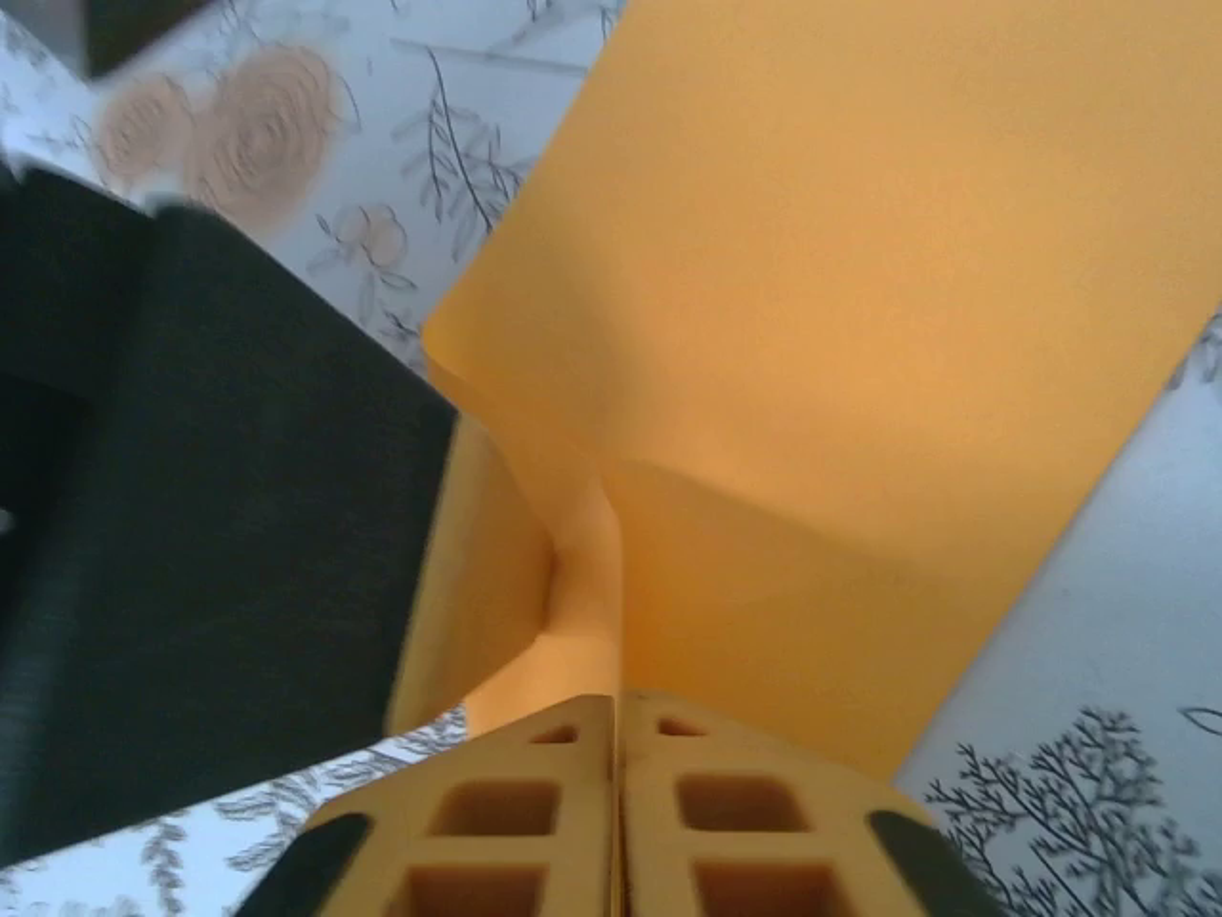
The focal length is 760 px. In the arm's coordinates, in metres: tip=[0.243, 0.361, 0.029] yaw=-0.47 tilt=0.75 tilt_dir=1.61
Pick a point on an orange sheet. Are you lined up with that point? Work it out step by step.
Orange sheet: at (846, 277)
Going straight down, the gripper lands at: (661, 714)
Gap right in the picture ≈ 0.030 m
Gap up in the picture ≈ 0.061 m
Picture right, in the arm's axes = (cos(yaw), sin(yaw)) = (cos(-0.47), sin(-0.47)) = (0.892, -0.453)
Picture up, in the arm's axes = (-sin(yaw), cos(yaw)) = (0.453, 0.892)
Move = gap right × picture right + gap up × picture up = 0.030 × (0.892, -0.453) + 0.061 × (0.453, 0.892) = (0.054, 0.041) m
Target = tip + move = (0.243, 0.361) + (0.054, 0.041) = (0.297, 0.402) m
Distance to move = √(0.054² + 0.041²) = 0.068 m
Lined up (within 0.02 m)? 0.068 ≥ 0.02, so no
